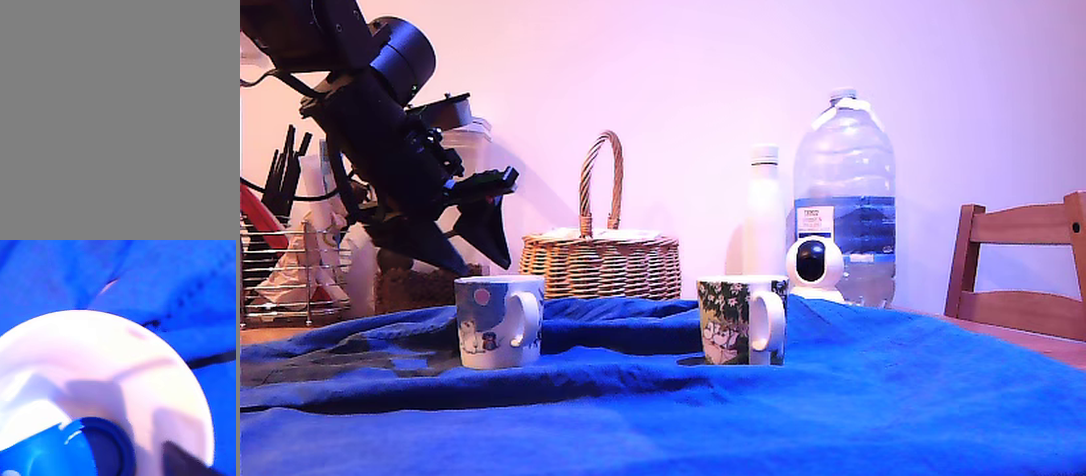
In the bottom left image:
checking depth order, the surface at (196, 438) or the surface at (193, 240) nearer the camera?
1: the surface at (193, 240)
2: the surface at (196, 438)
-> 2
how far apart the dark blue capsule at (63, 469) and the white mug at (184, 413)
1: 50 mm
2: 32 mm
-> 1
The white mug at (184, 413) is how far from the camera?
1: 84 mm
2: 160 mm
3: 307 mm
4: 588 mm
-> 2
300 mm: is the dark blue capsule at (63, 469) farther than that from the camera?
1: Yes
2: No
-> 2
